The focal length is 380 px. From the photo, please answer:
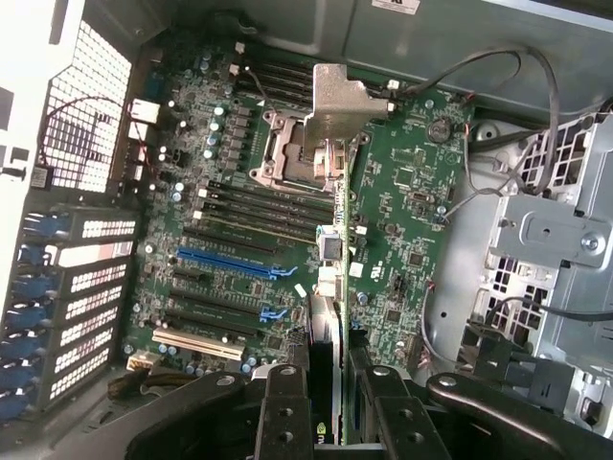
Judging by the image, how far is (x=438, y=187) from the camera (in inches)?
14.15

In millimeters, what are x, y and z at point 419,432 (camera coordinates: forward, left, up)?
(79, -24, -42)

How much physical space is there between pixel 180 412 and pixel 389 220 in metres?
0.30

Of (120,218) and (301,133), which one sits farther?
(301,133)

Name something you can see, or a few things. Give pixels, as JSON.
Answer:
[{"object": "silver bracket", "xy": [334, 101]}, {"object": "card", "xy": [327, 326]}]

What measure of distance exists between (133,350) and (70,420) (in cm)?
9.6

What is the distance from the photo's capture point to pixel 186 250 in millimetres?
357

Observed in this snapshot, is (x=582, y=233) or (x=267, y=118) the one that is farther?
(x=267, y=118)

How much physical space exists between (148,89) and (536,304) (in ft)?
1.25

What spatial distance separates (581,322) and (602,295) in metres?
0.03

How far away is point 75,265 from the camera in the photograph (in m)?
0.27

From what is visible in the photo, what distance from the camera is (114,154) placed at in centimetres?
32.2

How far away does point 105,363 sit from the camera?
35.0cm

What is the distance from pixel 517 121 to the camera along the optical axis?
1.224 feet

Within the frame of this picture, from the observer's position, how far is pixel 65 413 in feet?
0.91

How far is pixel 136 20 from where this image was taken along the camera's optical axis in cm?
27.6

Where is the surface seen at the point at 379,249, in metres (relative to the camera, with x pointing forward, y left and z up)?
(0.362, -0.071, -0.014)

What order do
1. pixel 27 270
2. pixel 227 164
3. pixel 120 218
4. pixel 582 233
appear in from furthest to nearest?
pixel 227 164 → pixel 120 218 → pixel 582 233 → pixel 27 270
